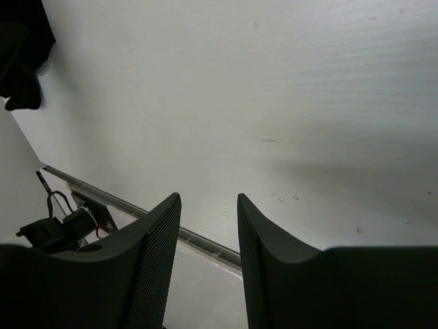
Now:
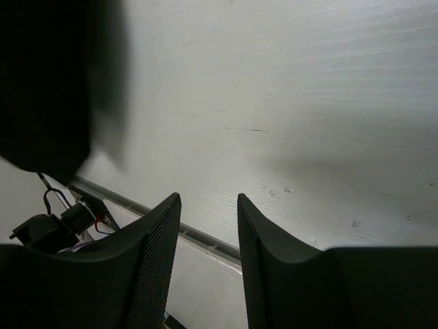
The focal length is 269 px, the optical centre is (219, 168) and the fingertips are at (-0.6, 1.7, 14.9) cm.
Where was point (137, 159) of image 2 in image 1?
[142, 164]
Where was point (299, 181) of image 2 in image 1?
[307, 188]
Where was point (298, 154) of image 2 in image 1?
[307, 163]
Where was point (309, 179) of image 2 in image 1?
[317, 187]
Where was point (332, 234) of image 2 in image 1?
[337, 240]
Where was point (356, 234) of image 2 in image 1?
[359, 240]
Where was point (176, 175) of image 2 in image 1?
[181, 181]
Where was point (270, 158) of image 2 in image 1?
[279, 166]
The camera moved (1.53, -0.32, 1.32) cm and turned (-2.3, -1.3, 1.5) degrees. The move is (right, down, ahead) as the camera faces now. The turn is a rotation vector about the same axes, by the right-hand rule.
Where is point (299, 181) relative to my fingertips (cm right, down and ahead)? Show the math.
Same point in image 1: (307, 188)
Lens distortion: small
Without the rotation = (307, 188) rotated by (2.3, 1.3, -1.5) degrees = (314, 175)
Disparity in x = 314 - 299 = 15 px
Pixels from centre = 314 - 219 = 95 px
Depth = (focal length * move right - pixels from centre * move ahead) / disparity = (269 * 1.53 - 95 * 1.32) / 15 = (411.57 - 125.4) / 15 = 286.17 / 15 = 19.1 cm
Right of the camera = (x - centre x) * depth / focal length = (299 - 219) * 19.1 / 269 = 5.7 cm
Down from the camera = (y - centre y) * depth / focal length = (181 - 168) * 19.1 / 269 = 0.9 cm
Offset = (right, down, depth) - fingertips = (5.7, 0.9, 19.1) - (-0.6, 1.7, 14.9) = (6.3, -0.8, 4.2) cm
Between the fingers? no
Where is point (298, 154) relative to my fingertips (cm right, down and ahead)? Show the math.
Same point in image 1: (307, 163)
Lens distortion: small
Without the rotation = (307, 163) rotated by (2.3, 1.3, -1.5) degrees = (314, 150)
Disparity in x = 314 - 298 = 16 px
Pixels from centre = 314 - 219 = 95 px
Depth = (focal length * move right - pixels from centre * move ahead) / disparity = (269 * 1.53 - 95 * 1.32) / 16 = (411.57 - 125.4) / 16 = 286.17 / 16 = 17.9 cm
Right of the camera = (x - centre x) * depth / focal length = (298 - 219) * 17.9 / 269 = 5.3 cm
Down from the camera = (y - centre y) * depth / focal length = (154 - 168) * 17.9 / 269 = -0.9 cm
Offset = (right, down, depth) - fingertips = (5.3, -0.9, 17.9) - (-0.6, 1.7, 14.9) = (5.9, -2.6, 3.0) cm
Between the fingers? no
